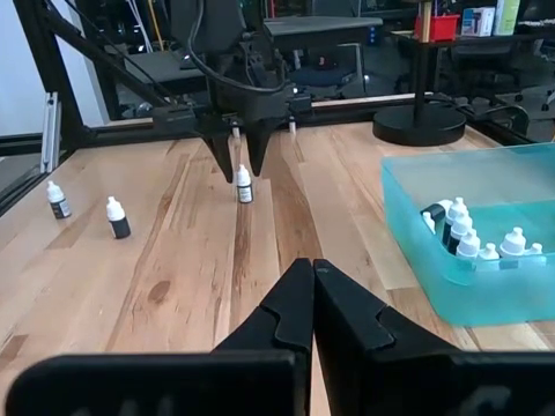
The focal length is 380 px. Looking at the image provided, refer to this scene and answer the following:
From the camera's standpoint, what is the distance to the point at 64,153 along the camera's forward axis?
0.71m

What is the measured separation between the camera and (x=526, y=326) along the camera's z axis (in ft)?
0.88

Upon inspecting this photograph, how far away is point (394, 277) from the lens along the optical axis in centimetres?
32.9

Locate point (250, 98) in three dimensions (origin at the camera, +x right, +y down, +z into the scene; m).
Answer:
(-0.026, -0.105, 0.364)

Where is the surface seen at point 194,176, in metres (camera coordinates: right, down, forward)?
(-0.124, -0.048, 0.569)

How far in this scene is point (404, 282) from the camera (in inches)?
12.72

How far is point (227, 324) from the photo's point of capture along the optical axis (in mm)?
298

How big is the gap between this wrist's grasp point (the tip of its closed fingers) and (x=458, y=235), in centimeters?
23.4

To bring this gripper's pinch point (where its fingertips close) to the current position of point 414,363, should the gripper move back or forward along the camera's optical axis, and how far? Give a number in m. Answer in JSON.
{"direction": "back", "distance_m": 0.065}

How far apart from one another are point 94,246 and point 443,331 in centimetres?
35.9

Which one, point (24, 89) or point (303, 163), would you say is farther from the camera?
point (24, 89)

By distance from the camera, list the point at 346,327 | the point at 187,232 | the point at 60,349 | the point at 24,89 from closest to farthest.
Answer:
the point at 346,327 < the point at 60,349 < the point at 187,232 < the point at 24,89

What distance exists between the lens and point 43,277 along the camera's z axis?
37.2 cm

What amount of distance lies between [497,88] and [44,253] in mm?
3828

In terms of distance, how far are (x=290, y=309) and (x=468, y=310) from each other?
0.785 ft

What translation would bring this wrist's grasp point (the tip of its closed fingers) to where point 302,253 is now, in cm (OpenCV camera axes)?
(1.4, 2.6, 26.5)

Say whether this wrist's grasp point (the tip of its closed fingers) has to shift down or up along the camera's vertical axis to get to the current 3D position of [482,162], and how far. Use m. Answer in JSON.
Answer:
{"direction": "up", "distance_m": 0.068}

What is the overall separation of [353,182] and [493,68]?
3470mm

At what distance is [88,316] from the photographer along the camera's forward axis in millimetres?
318

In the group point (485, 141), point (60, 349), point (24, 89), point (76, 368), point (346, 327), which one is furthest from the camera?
point (24, 89)

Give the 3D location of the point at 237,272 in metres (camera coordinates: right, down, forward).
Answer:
(-0.038, 0.061, 0.356)

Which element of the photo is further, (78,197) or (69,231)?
(78,197)

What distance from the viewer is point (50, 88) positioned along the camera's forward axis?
0.67m

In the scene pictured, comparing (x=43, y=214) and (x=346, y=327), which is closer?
(x=346, y=327)

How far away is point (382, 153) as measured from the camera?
1.922 ft

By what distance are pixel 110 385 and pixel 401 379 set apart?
0.03m

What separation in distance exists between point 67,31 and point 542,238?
77.0cm
